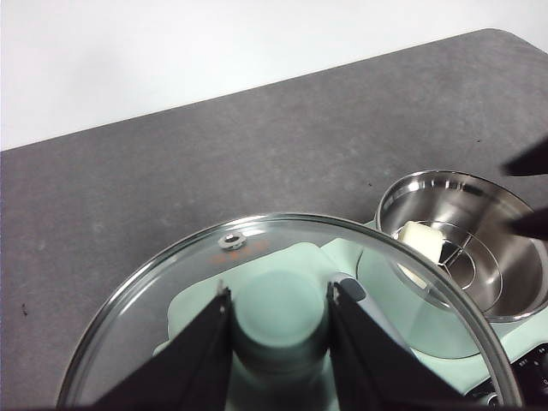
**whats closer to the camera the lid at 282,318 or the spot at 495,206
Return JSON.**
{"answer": "lid at 282,318"}

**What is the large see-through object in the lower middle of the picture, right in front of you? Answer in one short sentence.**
It is a glass lid with a knob.

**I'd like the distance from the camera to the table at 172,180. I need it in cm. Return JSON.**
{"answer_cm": 55.1}

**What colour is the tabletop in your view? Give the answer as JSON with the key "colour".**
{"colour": "dark grey"}

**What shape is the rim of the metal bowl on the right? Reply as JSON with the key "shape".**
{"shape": "round"}

